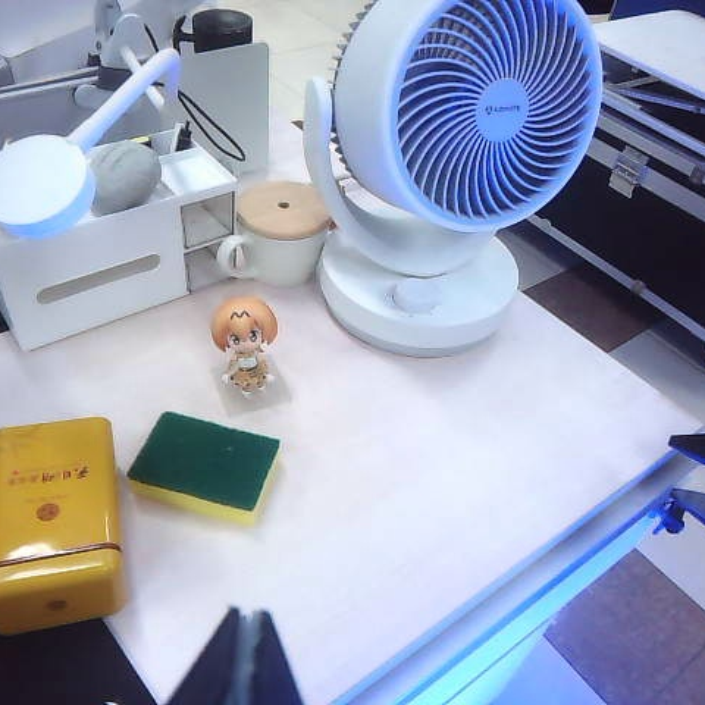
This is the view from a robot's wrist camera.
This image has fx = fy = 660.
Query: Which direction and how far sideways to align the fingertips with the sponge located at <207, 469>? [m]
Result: left: 0.077 m
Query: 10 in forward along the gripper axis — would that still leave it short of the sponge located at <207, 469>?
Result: yes
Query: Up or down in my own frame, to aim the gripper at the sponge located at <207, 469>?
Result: down
